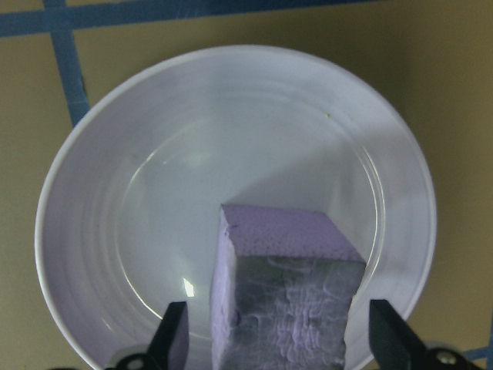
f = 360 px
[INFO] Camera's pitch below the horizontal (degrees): 72
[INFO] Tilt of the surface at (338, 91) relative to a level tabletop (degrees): 40
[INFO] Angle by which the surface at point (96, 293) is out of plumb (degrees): 57
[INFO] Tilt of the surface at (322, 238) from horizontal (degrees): 89
